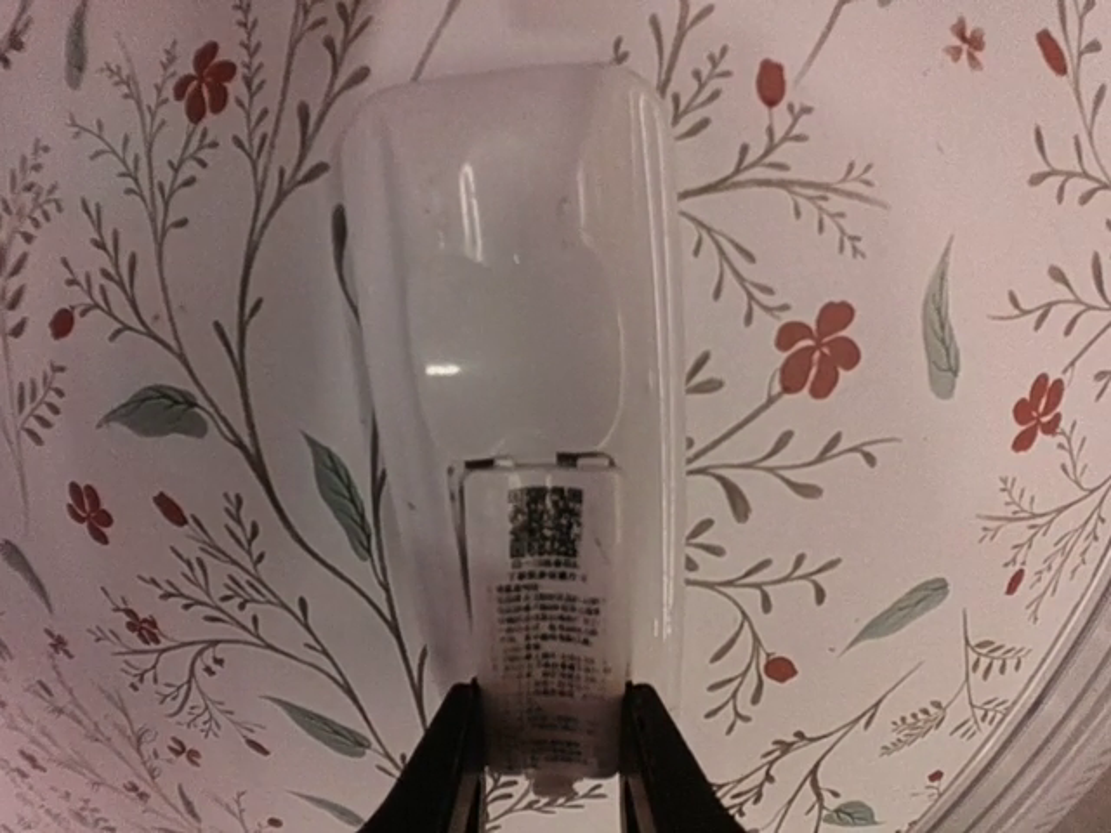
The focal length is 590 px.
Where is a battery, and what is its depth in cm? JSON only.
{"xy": [542, 524], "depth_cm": 8.4}
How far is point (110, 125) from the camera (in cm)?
8.6
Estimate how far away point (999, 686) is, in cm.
13.3
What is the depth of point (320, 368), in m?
0.103
